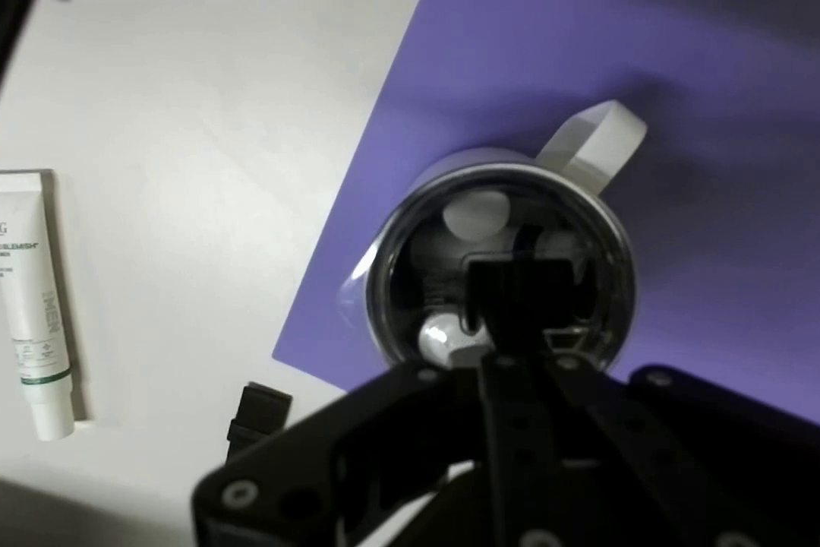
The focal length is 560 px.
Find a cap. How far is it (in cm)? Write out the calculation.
Pixel: (53, 415)
Opposite edges: (50, 400), (58, 438)
Size in the image = √((58 - 50)² + (438 - 400)²) = 39 px
Actual size ≈ 2.2 cm
Depth = focal length · actual size / size in the image = 560 · 2.2 / 39 = 31.6 cm
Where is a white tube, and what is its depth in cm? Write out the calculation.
Pixel: (12, 198)
Opposite edges: (8, 173), (49, 440)
Size in the image = √((49 - 8)² + (440 - 173)²) = 270 px
Actual size ≈ 14.3 cm
Depth = focal length · actual size / size in the image = 560 · 14.3 / 270 = 29.7 cm
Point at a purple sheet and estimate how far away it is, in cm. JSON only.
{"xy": [745, 196], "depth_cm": 25.6}
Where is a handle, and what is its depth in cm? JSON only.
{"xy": [589, 149], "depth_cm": 17.6}
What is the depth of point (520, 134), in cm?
25.7
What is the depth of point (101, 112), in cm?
27.3
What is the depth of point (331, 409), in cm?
10.8
